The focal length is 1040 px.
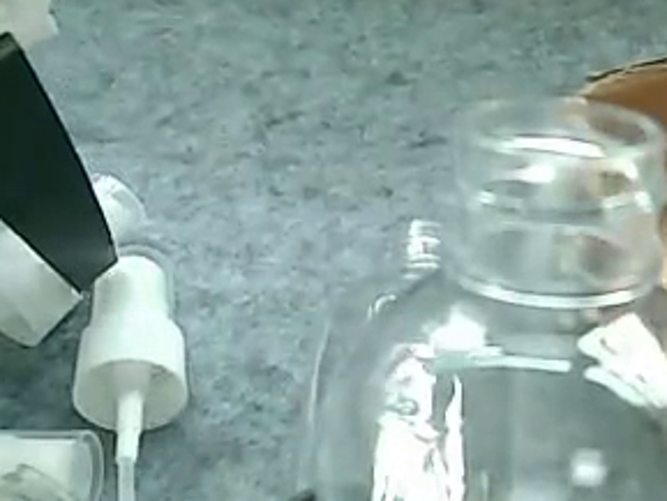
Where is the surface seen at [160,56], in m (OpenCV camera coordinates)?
(-0.050, -0.056, 0.322)

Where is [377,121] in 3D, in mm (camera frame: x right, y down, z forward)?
(12, -35, 289)

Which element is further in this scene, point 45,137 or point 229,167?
point 229,167

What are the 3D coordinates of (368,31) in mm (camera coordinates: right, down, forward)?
(11, -65, 316)

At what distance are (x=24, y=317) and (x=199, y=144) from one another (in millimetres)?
72

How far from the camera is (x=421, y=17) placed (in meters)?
0.32

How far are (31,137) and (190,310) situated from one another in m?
0.07

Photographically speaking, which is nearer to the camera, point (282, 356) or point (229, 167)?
point (282, 356)

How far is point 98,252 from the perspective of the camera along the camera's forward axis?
0.24 metres

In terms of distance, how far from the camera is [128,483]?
22.5cm

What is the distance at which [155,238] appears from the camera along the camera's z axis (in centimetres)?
27.2

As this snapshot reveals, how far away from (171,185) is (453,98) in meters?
0.08

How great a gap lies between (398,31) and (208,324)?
0.12 m

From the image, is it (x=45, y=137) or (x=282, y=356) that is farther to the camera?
(x=282, y=356)

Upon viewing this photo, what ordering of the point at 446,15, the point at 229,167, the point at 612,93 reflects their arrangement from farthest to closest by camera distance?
the point at 446,15 → the point at 229,167 → the point at 612,93

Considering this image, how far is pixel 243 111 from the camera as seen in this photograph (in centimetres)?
30.0

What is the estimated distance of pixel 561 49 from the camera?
0.30 meters

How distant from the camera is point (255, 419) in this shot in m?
0.23

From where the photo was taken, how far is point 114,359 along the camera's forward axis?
224 millimetres

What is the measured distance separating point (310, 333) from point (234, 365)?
19 mm

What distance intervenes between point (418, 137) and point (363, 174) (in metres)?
0.02

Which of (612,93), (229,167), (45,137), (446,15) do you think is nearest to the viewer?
(45,137)

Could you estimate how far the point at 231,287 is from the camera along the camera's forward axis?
0.26 meters
